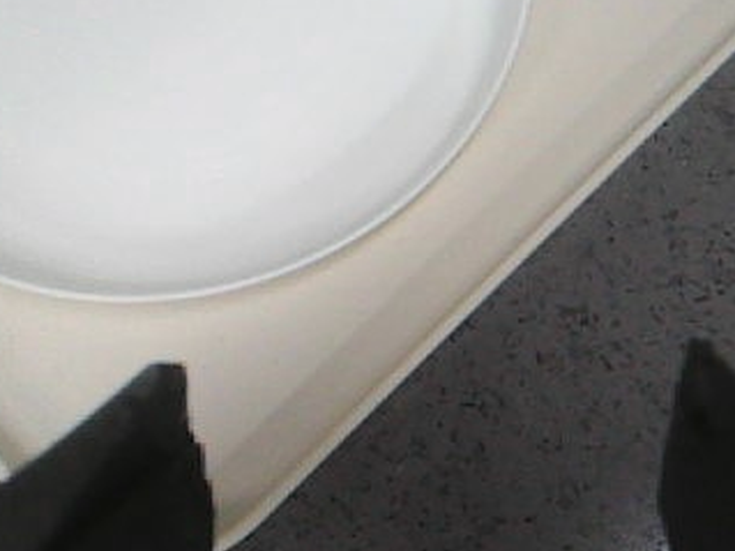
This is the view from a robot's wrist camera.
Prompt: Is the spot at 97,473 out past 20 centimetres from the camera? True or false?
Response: false

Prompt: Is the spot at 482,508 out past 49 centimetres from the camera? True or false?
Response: false

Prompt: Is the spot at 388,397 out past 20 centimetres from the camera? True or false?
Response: true

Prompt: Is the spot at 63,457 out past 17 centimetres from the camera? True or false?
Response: false

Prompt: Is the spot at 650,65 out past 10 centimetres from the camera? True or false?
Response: true

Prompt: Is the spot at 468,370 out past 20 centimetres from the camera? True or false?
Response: true

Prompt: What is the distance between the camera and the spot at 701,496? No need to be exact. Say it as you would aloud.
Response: eleven centimetres

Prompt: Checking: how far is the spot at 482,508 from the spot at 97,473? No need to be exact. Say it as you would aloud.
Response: eighteen centimetres

